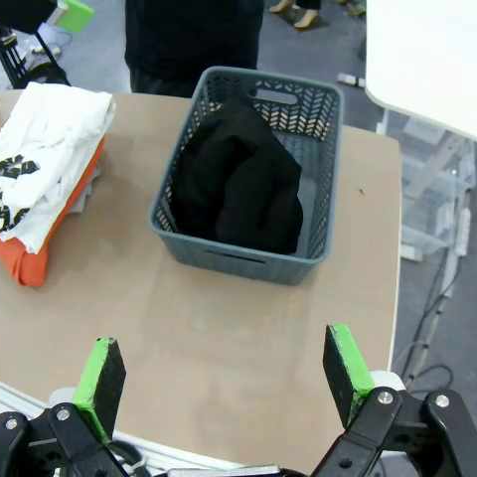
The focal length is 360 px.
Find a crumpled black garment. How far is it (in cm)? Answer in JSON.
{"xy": [239, 189], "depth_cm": 41.8}
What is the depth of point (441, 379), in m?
1.281
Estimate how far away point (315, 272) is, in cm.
53.5
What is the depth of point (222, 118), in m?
0.433
